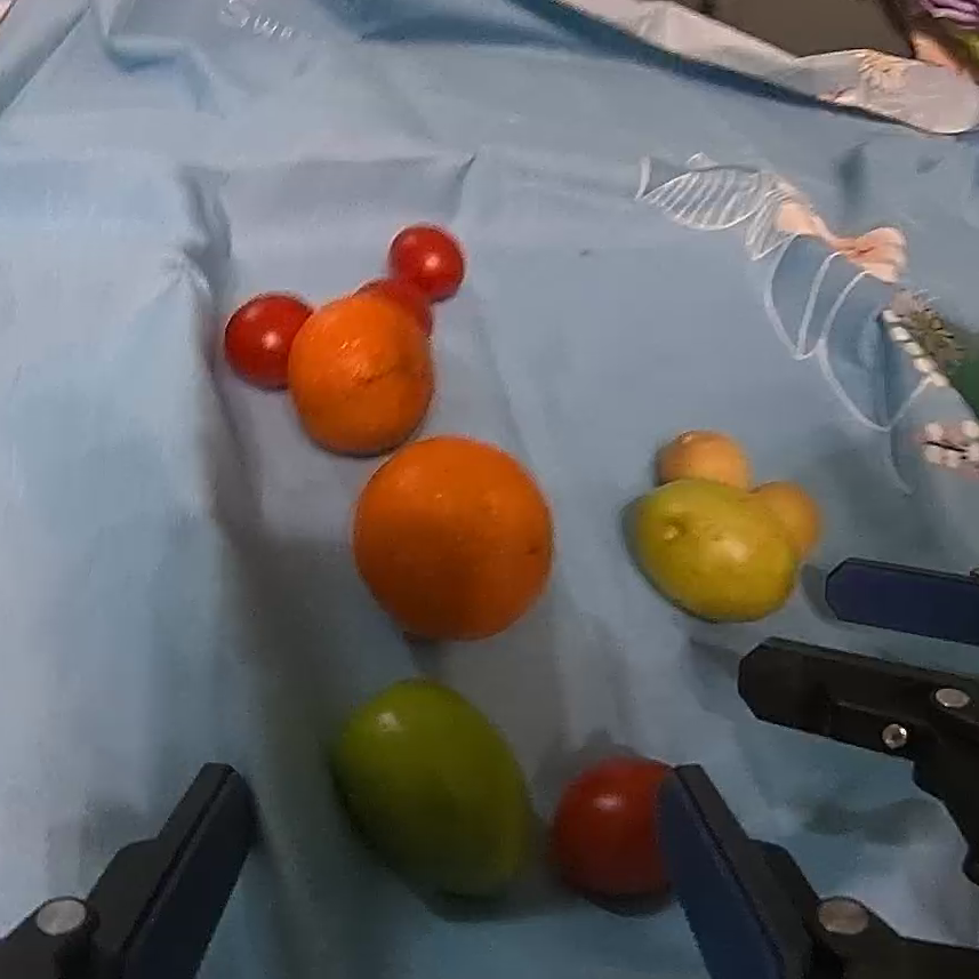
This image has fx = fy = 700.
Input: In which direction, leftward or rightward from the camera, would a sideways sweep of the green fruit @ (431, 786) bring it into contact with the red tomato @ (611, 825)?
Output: rightward
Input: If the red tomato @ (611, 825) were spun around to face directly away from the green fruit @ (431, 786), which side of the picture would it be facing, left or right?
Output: right
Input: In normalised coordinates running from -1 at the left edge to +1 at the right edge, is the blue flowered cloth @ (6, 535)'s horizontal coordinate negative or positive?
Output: negative
